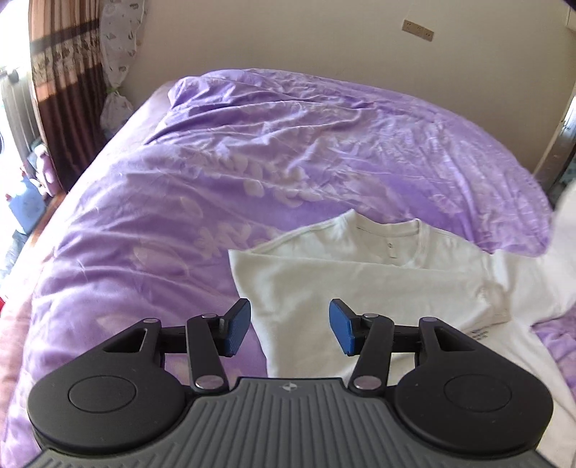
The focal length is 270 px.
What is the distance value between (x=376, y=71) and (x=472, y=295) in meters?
1.72

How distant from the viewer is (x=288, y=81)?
2.830 ft

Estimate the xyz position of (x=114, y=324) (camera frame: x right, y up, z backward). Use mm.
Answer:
(-180, -87, -226)

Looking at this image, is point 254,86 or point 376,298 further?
point 254,86

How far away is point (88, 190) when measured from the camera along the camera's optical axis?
14.03 inches

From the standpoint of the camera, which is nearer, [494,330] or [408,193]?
[494,330]

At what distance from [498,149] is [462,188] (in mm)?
626

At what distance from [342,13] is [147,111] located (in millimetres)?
1360

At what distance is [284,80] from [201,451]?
1026mm

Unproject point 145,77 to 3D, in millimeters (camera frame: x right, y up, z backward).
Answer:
(-980, 1113, -1390)

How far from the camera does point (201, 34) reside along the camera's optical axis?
1.27 metres

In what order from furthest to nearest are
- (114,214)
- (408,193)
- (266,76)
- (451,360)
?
(266,76) → (408,193) → (114,214) → (451,360)

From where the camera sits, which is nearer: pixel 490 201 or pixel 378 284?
pixel 378 284

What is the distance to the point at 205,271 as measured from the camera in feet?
1.11

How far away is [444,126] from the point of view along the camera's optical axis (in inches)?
34.66

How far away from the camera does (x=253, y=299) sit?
1.073 ft

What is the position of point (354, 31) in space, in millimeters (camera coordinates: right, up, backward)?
(424, 1359, -1320)

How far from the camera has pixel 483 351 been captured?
0.06 metres

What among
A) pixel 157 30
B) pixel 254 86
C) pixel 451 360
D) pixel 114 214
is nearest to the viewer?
pixel 451 360

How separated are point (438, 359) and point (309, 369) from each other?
241mm

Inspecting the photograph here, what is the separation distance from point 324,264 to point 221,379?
33.5 centimetres

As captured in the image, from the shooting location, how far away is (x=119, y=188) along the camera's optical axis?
1.145 feet

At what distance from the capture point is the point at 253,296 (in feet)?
1.08
